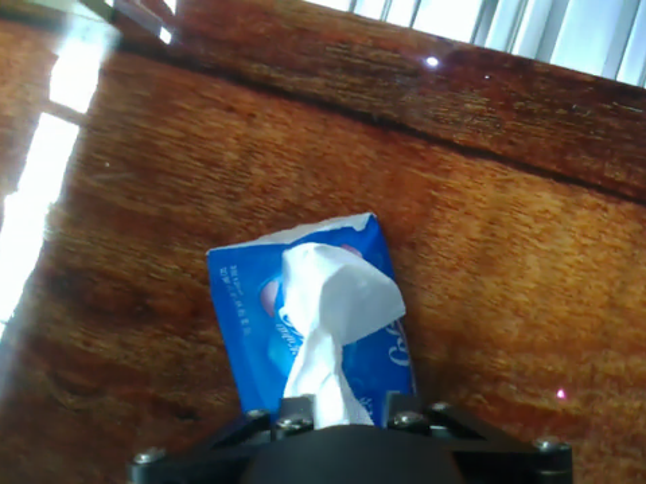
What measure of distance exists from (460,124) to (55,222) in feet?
0.836

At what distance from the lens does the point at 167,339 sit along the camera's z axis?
1.229ft

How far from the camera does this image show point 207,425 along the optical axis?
1.209 ft

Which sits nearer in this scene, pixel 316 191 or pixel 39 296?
pixel 316 191

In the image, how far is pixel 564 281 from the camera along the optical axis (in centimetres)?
33.7

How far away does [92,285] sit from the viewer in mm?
384

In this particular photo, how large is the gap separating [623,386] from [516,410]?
6.0cm

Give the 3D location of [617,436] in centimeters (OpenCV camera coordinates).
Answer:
(16.2, 10.7, 32.9)

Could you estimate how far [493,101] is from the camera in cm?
34.7

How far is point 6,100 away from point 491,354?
0.338 m

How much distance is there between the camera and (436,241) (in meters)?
0.349

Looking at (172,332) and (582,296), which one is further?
(172,332)

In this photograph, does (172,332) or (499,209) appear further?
(172,332)

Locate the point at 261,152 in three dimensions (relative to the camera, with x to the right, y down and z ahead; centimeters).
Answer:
(-3.7, -5.4, 36.9)

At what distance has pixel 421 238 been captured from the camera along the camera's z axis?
35.1cm

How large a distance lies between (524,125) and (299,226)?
5.58 inches

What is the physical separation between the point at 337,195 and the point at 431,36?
10.9 cm

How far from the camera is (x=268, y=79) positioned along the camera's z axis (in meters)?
0.370

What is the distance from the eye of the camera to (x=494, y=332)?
1.122ft

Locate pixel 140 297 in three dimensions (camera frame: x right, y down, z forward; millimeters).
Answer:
(-110, 34, 378)

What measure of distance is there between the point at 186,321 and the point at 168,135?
115mm
